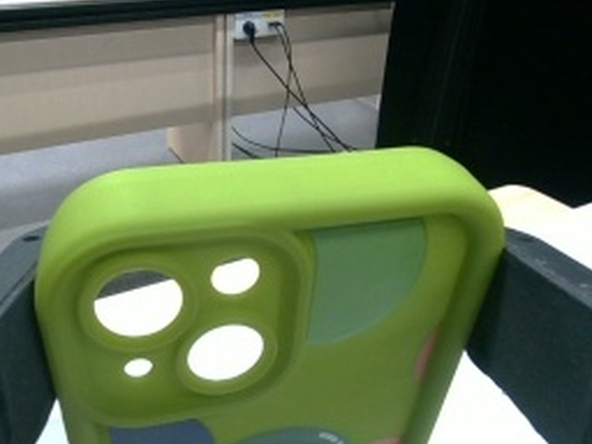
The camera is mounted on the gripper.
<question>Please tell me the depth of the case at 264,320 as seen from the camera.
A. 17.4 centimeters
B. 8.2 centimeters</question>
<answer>B</answer>
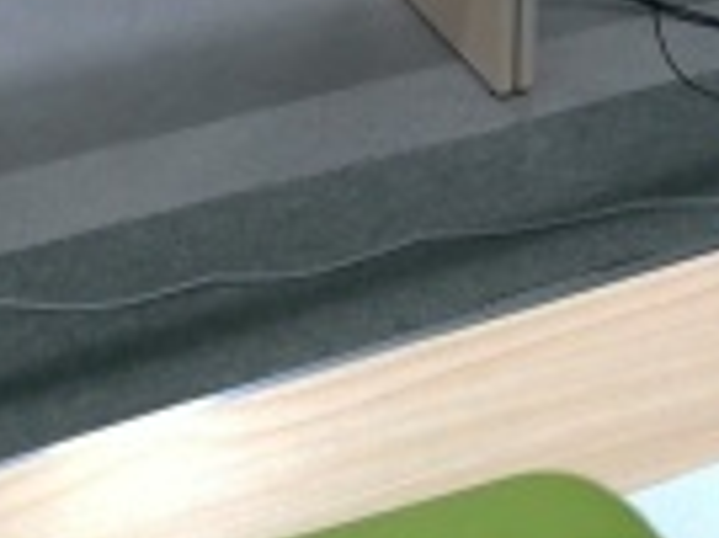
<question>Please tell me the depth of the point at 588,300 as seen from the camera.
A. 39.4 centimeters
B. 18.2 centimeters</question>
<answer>A</answer>
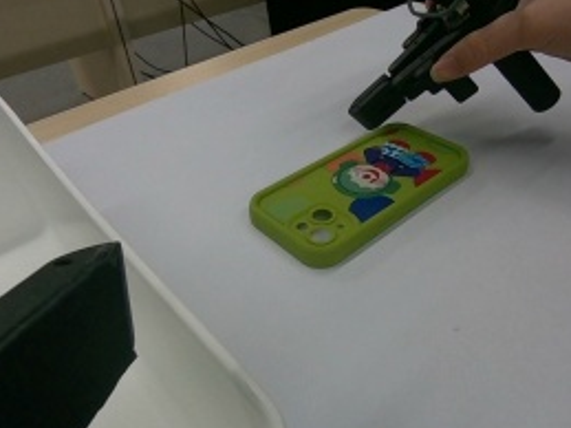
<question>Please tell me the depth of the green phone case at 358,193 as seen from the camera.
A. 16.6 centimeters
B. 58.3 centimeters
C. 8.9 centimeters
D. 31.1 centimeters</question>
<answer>D</answer>
